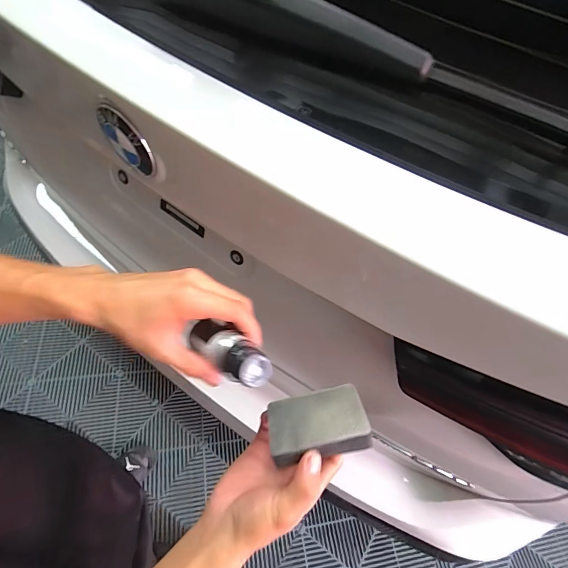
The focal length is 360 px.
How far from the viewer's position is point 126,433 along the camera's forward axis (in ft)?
3.756

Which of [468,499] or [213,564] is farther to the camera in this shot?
[468,499]

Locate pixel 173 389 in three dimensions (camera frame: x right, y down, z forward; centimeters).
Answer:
(-38.5, 36.8, 125.0)

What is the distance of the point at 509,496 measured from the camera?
1.676 ft

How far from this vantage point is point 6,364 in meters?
1.201

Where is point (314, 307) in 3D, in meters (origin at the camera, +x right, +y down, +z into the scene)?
(0.044, 0.034, 0.510)

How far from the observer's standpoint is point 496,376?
33.4 cm

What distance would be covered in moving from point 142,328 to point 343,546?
112.2 cm

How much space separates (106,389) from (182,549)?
106.0 centimetres

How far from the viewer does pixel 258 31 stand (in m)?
0.279

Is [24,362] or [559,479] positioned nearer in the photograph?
[559,479]

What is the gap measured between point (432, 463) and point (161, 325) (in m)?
0.471

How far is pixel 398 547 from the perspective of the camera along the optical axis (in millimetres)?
1069

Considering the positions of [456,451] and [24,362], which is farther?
[24,362]

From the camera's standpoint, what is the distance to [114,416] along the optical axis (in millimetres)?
1172

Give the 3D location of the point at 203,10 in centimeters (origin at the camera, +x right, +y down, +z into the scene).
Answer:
(-6.7, -22.6, 29.7)

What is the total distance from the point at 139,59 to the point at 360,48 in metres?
0.384

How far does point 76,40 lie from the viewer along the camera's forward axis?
1.605ft

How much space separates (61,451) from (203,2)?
1.542ft

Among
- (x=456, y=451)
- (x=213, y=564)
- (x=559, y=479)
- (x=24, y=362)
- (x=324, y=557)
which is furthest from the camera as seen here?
(x=24, y=362)

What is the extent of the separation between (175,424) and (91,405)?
279mm

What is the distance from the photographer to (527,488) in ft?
1.546

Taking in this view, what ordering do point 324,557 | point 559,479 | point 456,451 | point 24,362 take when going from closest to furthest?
point 559,479
point 456,451
point 324,557
point 24,362
